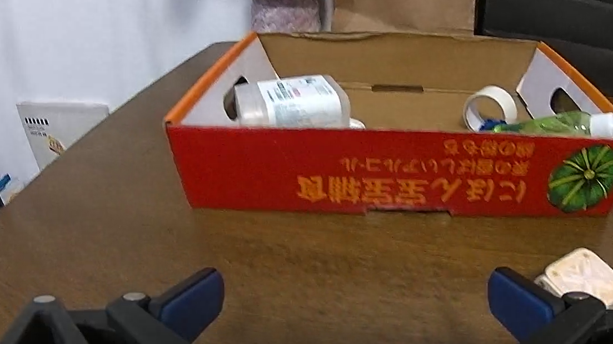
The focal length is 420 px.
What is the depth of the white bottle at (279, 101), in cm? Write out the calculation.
Real size: about 8.8 cm
Edges: (235, 101), (349, 101)
Apparent size = 349 - 235 = 114 px
Depth = focal length * real size / apparent size = 420 * 8.8 / 114 = 32.4 cm
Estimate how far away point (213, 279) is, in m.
0.12
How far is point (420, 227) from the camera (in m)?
0.28
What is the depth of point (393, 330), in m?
0.21
